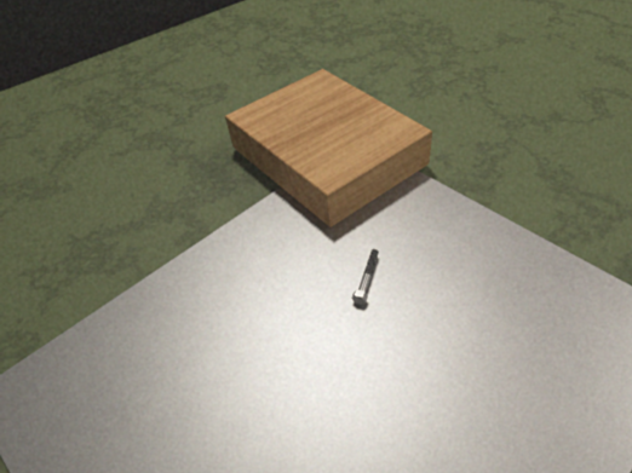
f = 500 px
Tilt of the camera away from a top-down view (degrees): 43
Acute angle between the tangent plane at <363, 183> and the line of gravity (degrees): 0
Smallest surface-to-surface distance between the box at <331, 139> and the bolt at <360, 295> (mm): 42
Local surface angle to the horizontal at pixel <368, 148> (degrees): 0
